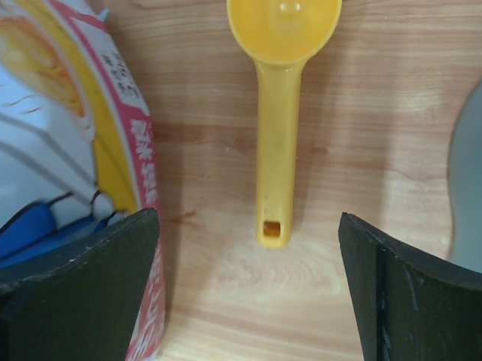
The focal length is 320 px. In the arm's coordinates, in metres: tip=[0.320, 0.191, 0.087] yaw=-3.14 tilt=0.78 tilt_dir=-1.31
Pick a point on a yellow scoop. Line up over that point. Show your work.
Yellow scoop: at (278, 135)
Spot straight below the gripper: (270, 199)
Gap right in the image: about 0.006 m
Gap up in the image: about 0.038 m
Image right, in the arm's axes = (cos(yaw), sin(yaw)) = (cos(-3.14), sin(-3.14)) = (-1.000, -0.002)
Image up, in the arm's axes = (-sin(yaw), cos(yaw)) = (0.002, -1.000)
Move = gap right * image right + gap up * image up = 0.006 * (-1.000, -0.002) + 0.038 * (0.002, -1.000) = (-0.006, -0.038) m
New position = tip + move = (0.320, 0.191) + (-0.006, -0.038) = (0.314, 0.153) m
Length of the move = sqrt((-0.006)^2 + (-0.038)^2) = 0.038 m
Lined up before the move (within 0.02 m)? 0.038 >= 0.02, so no
